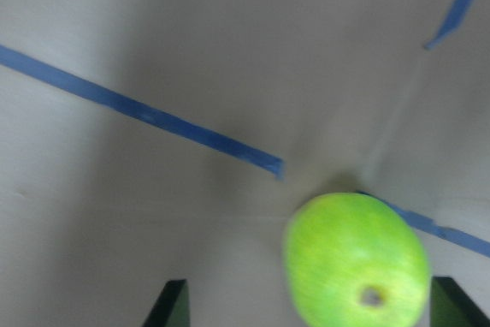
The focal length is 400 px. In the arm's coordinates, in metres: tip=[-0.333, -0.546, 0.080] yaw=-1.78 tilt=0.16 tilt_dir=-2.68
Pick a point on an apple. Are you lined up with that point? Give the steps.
Apple: at (357, 266)
Where the gripper would land: (281, 202)
Error right in the image ≈ 0.030 m
Error up in the image ≈ -0.009 m
Image right, in the arm's axes = (cos(yaw), sin(yaw)) = (cos(-1.78), sin(-1.78)) = (-0.208, -0.978)
Image up, in the arm's axes = (-sin(yaw), cos(yaw)) = (0.978, -0.208)
Move = error right × image right + error up × image up = 0.030 × (-0.208, -0.978) + (-0.009) × (0.978, -0.208) = (-0.015, -0.027) m
Target = tip + move = (-0.333, -0.546) + (-0.015, -0.027) = (-0.348, -0.573) m
Distance to move = √((-0.015)² + (-0.027)²) = 0.031 m
Lined up (within 0.02 m)? 0.031 ≥ 0.02, so no
